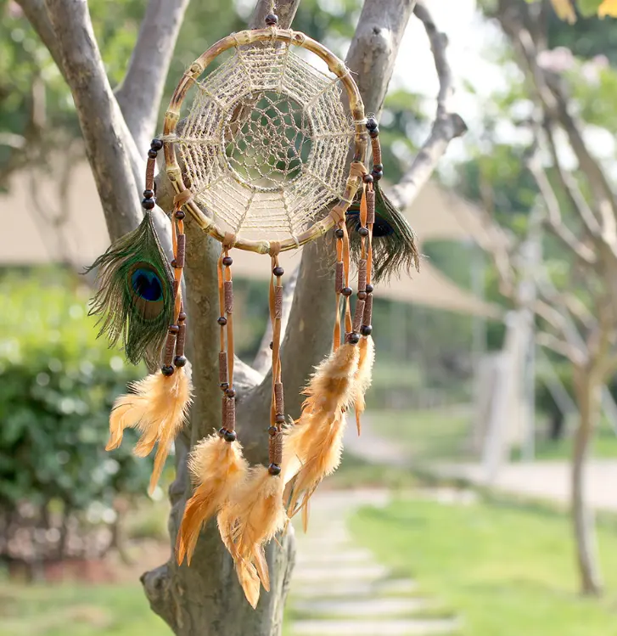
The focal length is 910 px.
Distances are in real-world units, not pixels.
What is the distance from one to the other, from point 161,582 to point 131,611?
2.60 metres

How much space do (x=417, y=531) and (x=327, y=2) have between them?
4239mm

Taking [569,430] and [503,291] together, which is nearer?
[503,291]

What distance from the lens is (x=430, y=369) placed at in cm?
1739

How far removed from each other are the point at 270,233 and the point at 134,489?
3695mm

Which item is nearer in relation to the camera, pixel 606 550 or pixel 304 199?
pixel 304 199

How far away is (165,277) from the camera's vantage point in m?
1.46

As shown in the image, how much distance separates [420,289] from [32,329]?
5.35 m

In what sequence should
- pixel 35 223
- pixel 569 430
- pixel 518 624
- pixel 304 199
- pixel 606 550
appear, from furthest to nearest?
pixel 569 430, pixel 35 223, pixel 606 550, pixel 518 624, pixel 304 199

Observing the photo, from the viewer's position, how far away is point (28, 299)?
5457 millimetres

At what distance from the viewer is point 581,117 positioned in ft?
19.4

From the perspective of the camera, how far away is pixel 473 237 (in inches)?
271

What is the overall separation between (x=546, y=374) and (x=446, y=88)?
1123 centimetres

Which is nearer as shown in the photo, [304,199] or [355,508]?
[304,199]

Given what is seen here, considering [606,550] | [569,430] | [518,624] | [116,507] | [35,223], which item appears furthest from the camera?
[569,430]

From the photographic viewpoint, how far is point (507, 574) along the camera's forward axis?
5.42m

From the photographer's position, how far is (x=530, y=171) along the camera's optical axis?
5.50 m

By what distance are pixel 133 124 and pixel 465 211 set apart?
6.36 m

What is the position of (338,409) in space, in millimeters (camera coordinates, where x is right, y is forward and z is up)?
(46, 1403, -141)

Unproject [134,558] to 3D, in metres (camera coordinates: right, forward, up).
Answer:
(-1.03, 5.39, -1.42)

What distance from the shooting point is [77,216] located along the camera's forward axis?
9.05 metres

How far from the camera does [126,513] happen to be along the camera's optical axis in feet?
17.2

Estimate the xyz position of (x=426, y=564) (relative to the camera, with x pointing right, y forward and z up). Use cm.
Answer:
(71, 551, -148)
